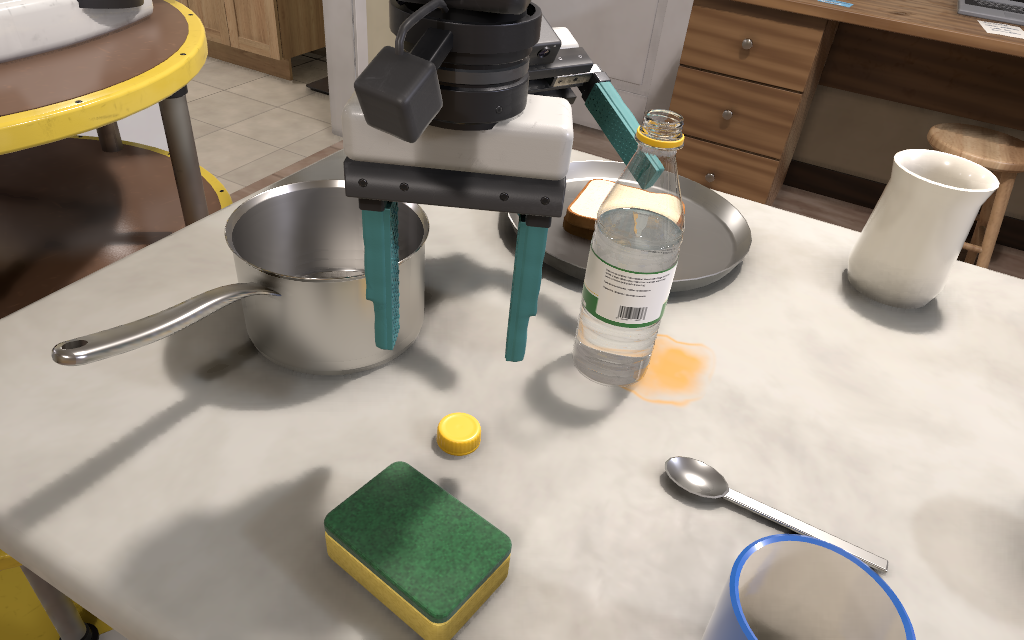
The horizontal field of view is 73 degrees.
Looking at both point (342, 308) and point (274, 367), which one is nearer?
point (342, 308)

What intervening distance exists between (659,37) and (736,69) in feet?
2.338

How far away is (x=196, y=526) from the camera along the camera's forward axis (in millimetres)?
424

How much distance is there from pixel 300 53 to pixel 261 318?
302.8 cm

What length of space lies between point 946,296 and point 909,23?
143.8 cm

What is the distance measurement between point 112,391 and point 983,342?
74.9 centimetres

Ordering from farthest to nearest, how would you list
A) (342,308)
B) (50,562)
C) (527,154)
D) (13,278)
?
(13,278), (342,308), (50,562), (527,154)

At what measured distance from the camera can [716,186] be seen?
2.294 metres

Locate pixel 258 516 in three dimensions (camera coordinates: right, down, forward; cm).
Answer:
(-15.8, 12.2, 43.4)

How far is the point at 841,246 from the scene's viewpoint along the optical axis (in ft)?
2.560

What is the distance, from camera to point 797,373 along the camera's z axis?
593 mm

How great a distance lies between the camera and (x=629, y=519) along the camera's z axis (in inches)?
17.97

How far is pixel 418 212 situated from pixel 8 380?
325 mm

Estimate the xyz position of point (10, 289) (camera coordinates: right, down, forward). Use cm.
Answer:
(-52.6, -3.2, 73.1)

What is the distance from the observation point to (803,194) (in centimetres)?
268.7

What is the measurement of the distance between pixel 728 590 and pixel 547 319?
338mm

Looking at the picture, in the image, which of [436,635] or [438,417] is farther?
[438,417]

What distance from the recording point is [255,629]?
0.377m

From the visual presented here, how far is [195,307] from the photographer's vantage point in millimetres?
438

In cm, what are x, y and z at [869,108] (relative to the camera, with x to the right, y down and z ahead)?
(127.0, -75.2, 247.6)

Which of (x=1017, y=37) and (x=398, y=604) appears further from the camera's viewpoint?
(x=1017, y=37)

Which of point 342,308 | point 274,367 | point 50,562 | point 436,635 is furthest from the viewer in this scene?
point 274,367

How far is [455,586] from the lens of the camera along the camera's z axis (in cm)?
37.2
